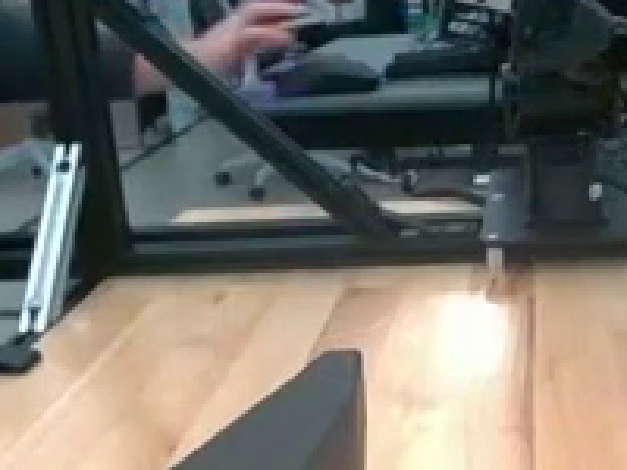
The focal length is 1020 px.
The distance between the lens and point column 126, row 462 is 0.53 metres.
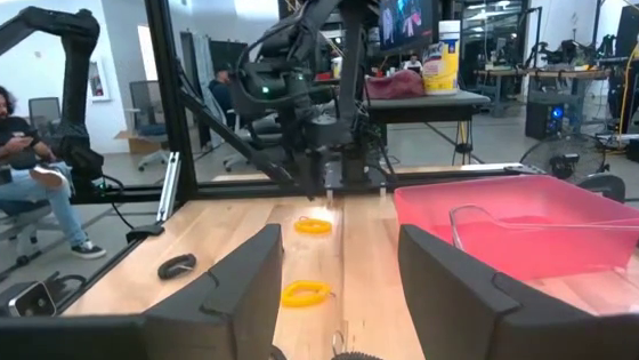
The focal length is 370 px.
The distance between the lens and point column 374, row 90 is 1.14 metres.
